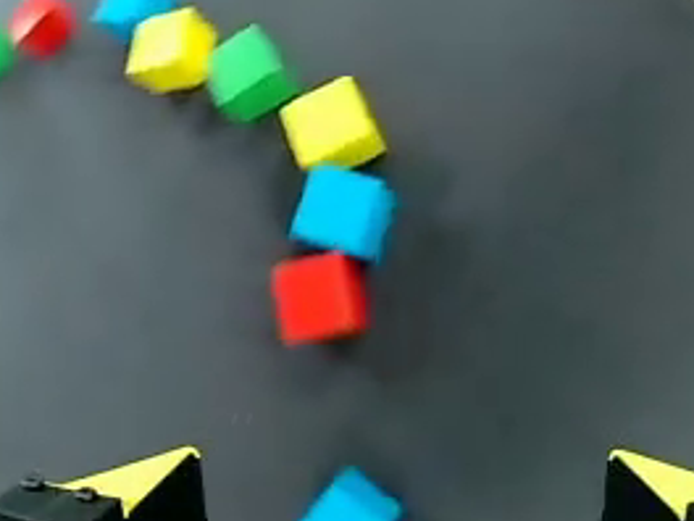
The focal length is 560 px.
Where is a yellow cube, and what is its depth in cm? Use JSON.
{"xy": [327, 124], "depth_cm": 22.7}
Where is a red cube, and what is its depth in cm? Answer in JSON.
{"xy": [319, 290], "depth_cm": 22.2}
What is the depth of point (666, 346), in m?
0.221
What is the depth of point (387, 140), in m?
0.253
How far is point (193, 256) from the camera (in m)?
0.266
